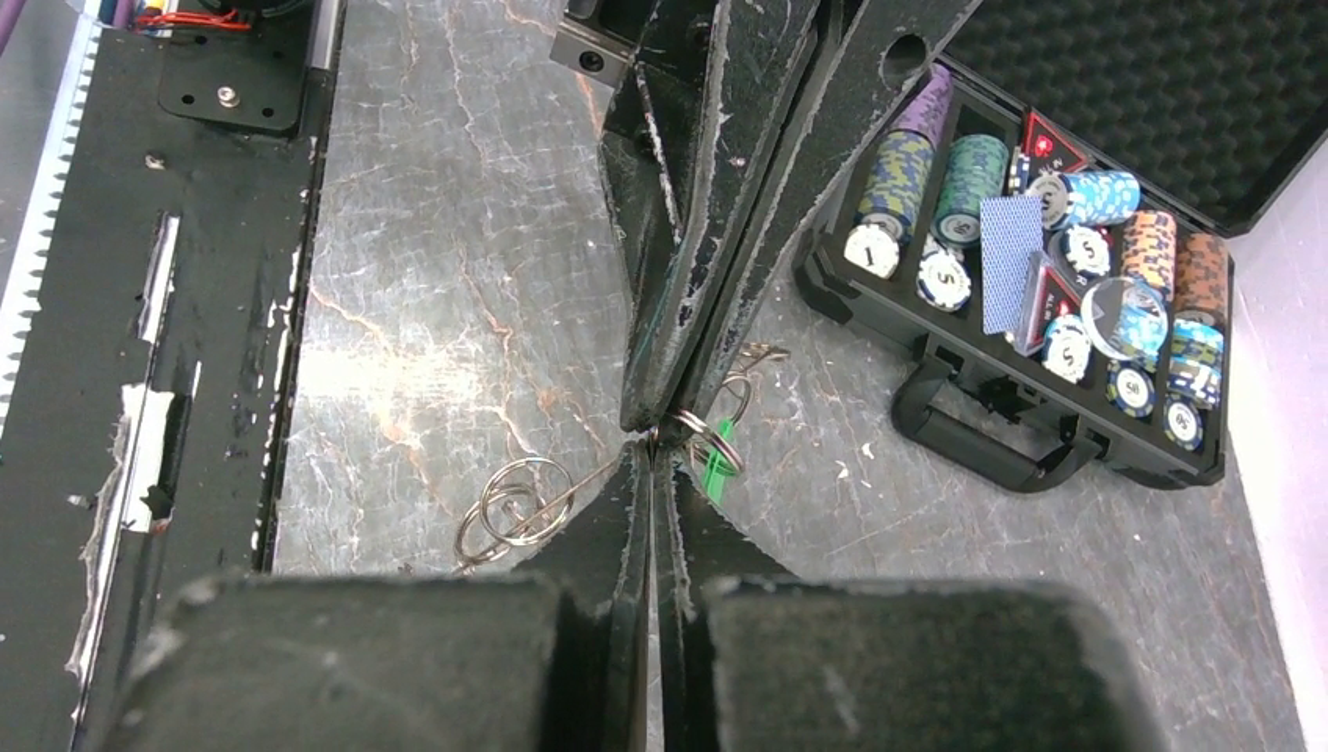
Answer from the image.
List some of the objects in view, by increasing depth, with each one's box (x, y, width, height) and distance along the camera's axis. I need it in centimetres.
1. poker chip: [844, 224, 56, 55], 43.1 cm
2. poker chip: [916, 251, 55, 61], 43.6 cm
3. poker chip: [933, 135, 77, 114], 44.7 cm
4. poker chip: [1043, 313, 49, 71], 44.9 cm
5. poker chip: [1106, 360, 50, 58], 45.6 cm
6. poker chip: [1029, 171, 113, 59], 46.6 cm
7. poker chip: [1164, 396, 39, 55], 46.8 cm
8. poker chip: [1060, 226, 50, 54], 46.8 cm
9. black poker case: [794, 0, 534, 494], 51.7 cm

